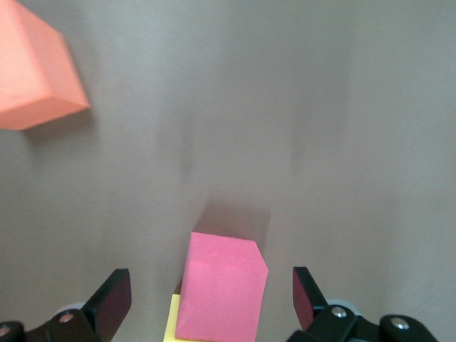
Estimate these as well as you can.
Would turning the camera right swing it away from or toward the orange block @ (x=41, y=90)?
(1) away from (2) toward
1
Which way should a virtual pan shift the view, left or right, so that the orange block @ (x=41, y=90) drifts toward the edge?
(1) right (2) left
1
